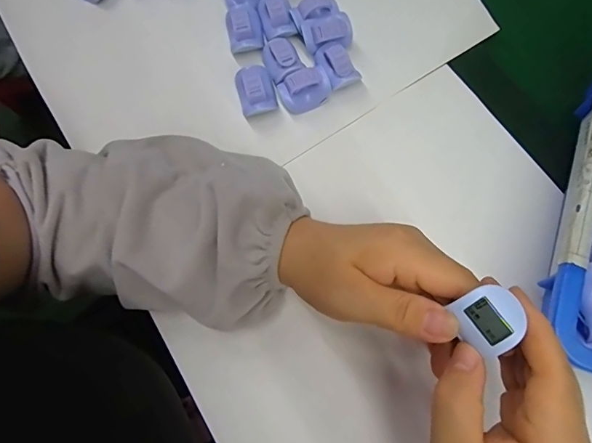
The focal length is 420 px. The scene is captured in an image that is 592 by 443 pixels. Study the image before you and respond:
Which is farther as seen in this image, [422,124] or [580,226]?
[422,124]

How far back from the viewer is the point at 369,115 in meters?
0.341

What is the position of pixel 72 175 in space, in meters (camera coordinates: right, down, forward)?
(-0.141, -0.030, 0.277)

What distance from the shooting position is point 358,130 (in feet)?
1.113

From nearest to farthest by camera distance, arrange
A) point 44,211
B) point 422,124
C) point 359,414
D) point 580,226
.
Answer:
point 580,226, point 44,211, point 359,414, point 422,124

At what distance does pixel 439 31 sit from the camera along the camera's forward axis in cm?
35.3

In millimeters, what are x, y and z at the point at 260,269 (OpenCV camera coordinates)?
(-20, 28, 251)

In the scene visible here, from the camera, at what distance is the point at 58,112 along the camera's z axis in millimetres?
562

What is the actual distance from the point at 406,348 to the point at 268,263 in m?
0.118

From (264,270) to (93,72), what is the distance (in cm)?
37.8

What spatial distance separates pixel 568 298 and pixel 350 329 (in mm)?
141

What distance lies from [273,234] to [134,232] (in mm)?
83

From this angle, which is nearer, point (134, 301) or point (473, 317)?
point (473, 317)

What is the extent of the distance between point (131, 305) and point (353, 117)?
217 millimetres

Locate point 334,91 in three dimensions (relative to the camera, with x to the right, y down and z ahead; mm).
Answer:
(33, -109, 344)

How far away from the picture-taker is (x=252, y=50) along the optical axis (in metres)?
0.356

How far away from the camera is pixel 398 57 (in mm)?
351

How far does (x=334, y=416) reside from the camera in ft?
0.994

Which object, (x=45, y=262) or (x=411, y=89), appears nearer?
(x=45, y=262)

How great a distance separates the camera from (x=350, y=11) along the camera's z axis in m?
0.375

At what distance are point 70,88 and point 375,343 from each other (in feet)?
1.532

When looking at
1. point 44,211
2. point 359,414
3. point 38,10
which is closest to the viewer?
point 44,211

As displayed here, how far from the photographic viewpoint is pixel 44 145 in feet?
0.948
